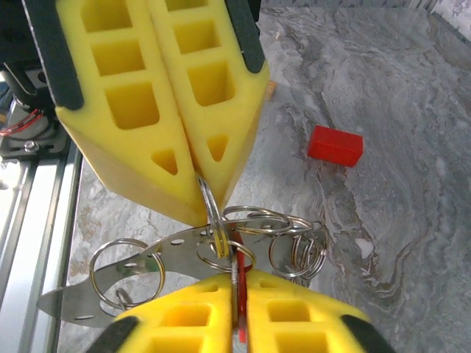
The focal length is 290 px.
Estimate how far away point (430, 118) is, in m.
0.433
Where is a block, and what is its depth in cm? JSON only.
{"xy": [331, 145], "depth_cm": 34.2}
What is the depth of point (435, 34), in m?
0.596
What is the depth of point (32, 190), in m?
0.304
